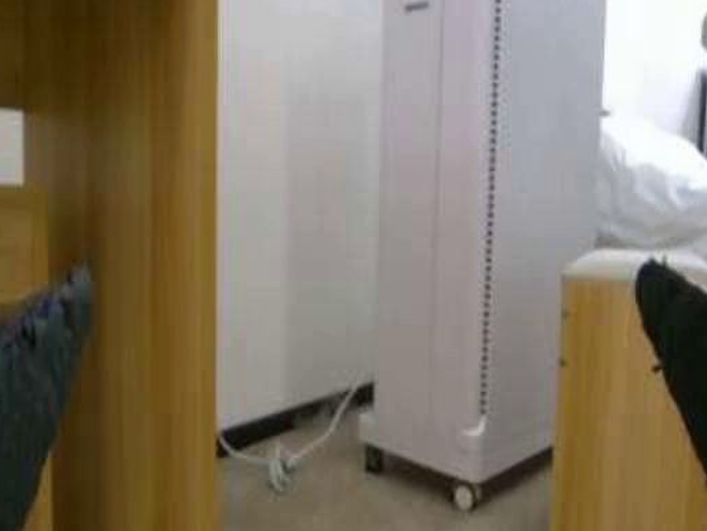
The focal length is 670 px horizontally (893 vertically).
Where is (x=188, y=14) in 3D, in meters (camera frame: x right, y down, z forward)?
(-0.163, -0.184, 0.650)

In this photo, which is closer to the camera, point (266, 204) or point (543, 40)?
point (543, 40)

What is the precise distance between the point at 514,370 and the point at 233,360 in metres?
0.654

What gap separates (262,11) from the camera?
161.5 centimetres

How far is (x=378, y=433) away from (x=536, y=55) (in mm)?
687

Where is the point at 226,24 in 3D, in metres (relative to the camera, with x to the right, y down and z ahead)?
(-0.295, -0.416, 1.533)

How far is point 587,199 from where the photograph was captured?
160.2 centimetres

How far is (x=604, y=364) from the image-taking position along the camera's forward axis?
3.509 feet

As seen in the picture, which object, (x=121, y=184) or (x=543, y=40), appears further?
(x=543, y=40)

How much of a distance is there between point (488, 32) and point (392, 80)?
230mm

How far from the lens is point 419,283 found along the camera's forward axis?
1.404 m

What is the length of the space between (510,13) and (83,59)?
32.99 inches

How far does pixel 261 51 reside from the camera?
5.315 feet

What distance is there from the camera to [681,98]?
14.408ft

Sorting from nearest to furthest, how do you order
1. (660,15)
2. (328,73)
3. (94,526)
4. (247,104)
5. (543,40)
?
(94,526)
(543,40)
(247,104)
(328,73)
(660,15)

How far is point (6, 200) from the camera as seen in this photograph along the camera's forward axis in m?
0.659

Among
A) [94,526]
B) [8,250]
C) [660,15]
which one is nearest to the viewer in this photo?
[8,250]

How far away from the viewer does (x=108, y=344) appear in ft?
2.516

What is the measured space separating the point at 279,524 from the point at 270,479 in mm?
179

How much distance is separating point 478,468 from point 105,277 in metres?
0.841

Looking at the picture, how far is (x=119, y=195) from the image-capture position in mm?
740

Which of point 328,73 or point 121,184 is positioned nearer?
point 121,184

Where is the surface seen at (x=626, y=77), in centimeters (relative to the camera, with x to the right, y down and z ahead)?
(142.9, -73.8, 360.8)
